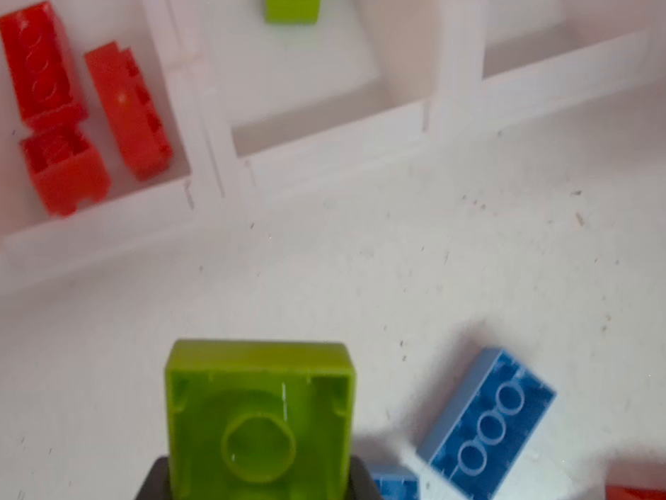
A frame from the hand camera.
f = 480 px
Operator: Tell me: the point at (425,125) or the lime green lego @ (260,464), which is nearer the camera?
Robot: The lime green lego @ (260,464)
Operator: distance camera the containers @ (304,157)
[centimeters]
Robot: 23.2 centimeters
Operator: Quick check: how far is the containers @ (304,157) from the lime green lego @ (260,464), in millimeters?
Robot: 171 millimeters
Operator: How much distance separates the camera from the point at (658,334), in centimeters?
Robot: 28.9 centimeters
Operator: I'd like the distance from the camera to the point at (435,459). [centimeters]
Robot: 24.7 centimeters
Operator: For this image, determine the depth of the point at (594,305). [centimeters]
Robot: 28.7 centimeters
